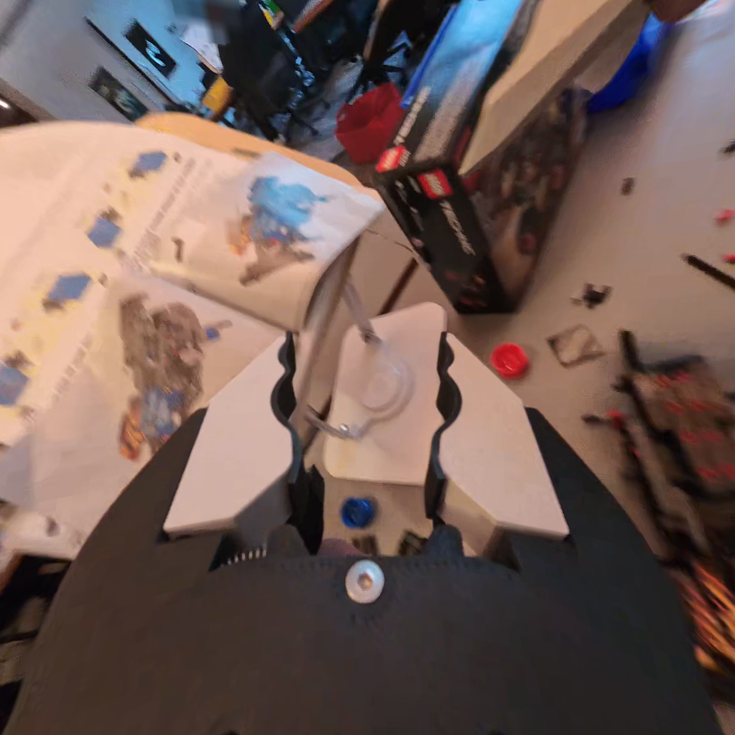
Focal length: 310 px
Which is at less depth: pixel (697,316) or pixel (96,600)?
Pixel (96,600)
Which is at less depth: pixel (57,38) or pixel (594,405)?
Pixel (594,405)
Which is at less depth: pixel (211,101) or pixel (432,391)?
Pixel (432,391)
